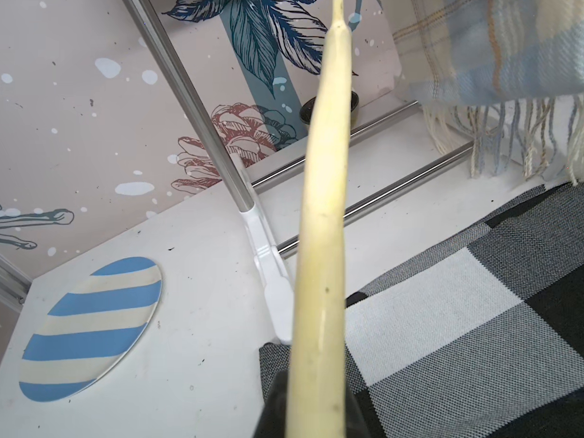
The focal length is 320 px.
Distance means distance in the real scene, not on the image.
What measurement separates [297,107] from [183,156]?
0.818 ft

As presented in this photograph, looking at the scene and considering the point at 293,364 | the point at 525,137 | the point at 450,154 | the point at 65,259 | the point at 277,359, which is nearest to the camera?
the point at 293,364

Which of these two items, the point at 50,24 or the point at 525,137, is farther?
the point at 50,24

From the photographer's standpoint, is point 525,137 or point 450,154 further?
point 450,154

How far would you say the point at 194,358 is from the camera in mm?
381

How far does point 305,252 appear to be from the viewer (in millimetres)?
72

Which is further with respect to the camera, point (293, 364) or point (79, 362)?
point (79, 362)

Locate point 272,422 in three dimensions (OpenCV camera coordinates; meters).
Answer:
(-0.004, 0.043, 0.075)

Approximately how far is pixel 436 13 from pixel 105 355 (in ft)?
1.762

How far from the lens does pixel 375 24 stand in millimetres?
642

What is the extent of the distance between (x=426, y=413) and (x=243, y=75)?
0.572 metres

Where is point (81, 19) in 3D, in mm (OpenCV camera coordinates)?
(-314, -283, 492)

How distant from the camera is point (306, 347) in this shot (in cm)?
6.4

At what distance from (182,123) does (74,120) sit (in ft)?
0.548

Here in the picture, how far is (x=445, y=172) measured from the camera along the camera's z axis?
44.3 centimetres

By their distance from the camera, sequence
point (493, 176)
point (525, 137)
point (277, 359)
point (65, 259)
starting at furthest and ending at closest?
1. point (65, 259)
2. point (493, 176)
3. point (525, 137)
4. point (277, 359)

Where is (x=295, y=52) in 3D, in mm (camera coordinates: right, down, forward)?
(8, -308, 619)

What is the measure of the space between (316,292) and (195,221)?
1.755 ft

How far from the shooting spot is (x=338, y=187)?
78mm

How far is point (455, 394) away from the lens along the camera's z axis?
0.259 meters

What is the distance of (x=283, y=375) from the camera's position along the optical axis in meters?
0.095

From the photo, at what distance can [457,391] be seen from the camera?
260 millimetres

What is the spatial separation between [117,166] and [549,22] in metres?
0.642
